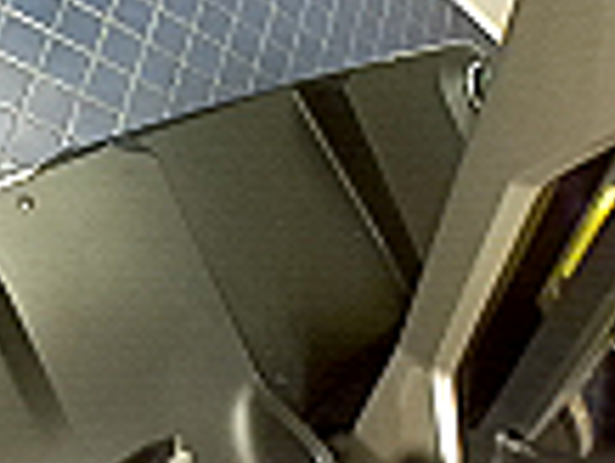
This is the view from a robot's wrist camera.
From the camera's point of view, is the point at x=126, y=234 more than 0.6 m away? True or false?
False
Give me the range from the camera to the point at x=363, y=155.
45.7 cm
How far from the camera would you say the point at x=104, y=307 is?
29.5 cm
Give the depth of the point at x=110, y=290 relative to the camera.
29.9 cm
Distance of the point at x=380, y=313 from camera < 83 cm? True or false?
True
